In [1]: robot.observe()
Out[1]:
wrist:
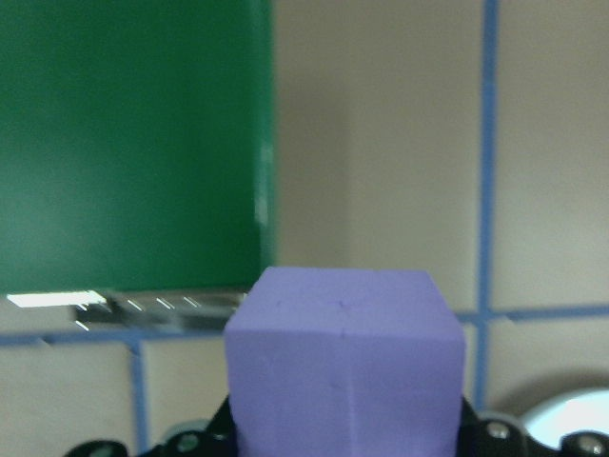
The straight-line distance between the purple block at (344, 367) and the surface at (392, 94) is 217 mm.
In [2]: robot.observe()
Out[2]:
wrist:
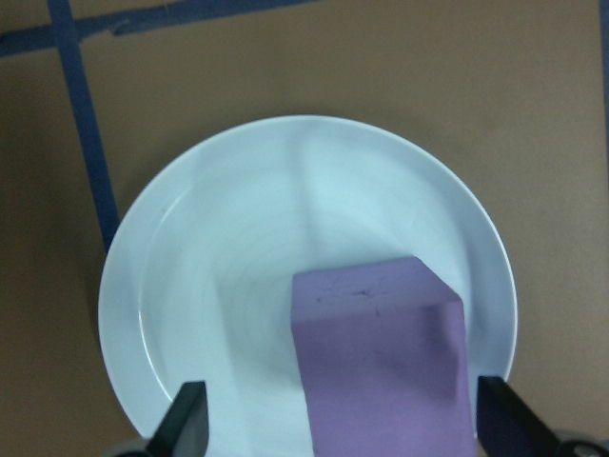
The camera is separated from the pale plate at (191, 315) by 211 mm.
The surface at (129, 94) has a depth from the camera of 200 mm.
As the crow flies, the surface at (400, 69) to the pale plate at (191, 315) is 149 mm.
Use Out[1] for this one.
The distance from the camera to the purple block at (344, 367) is 110 mm.
